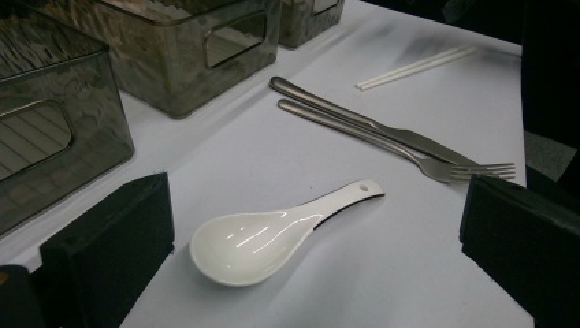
### What's the distance from my viewpoint to point (461, 183)? Roughly is fine.
Approximately 232mm.

### Depth check: which is nearer the camera, point (259, 263) or point (271, 176)?
Point (259, 263).

### Depth estimate for point (104, 151), please. Roughly is fine.
Approximately 187mm.

### Of point (346, 170) and point (19, 81), which one is farther from the camera?
Point (346, 170).

